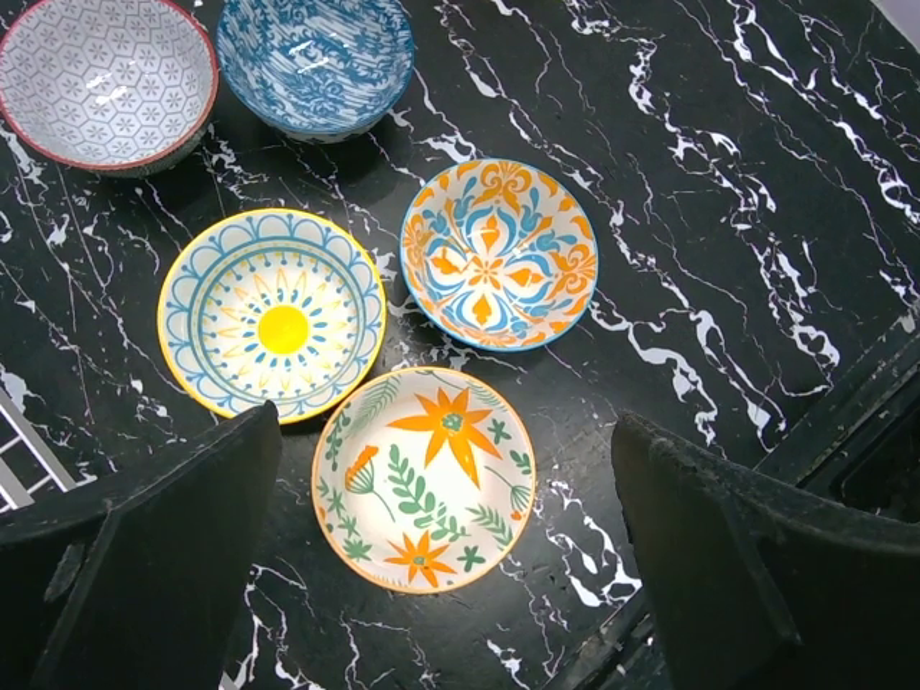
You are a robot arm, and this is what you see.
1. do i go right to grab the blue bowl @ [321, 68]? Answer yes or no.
No.
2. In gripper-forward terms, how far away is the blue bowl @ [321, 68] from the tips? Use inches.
12 in in the pointing direction.
